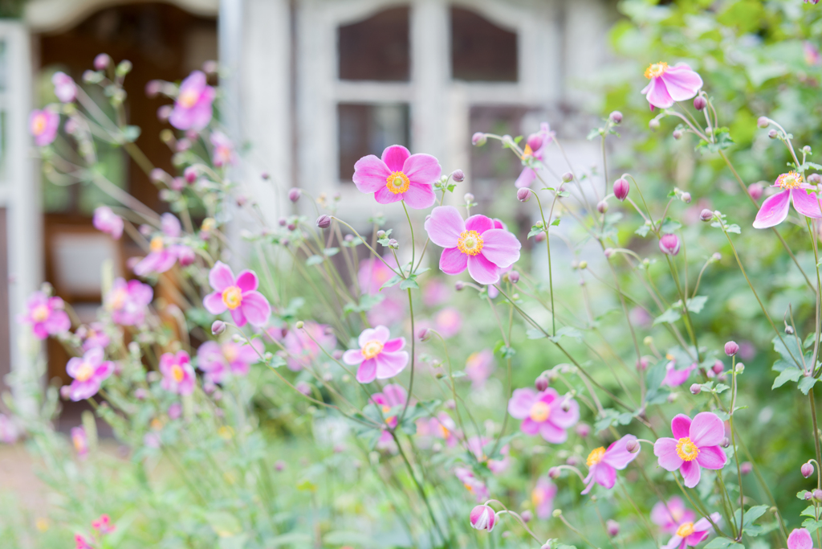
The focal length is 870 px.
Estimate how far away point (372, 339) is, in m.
0.599
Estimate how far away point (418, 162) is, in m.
0.552
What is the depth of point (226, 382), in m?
0.791
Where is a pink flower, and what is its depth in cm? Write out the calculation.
Location: (471, 244)
Edges: (425, 220), (510, 265)
Size in the image = √((510 - 425)² + (265 - 220)²) = 96 px
Actual size ≈ 6.2 cm
Depth = focal length · actual size / size in the image = 870 · 6.2 / 96 = 56.2 cm
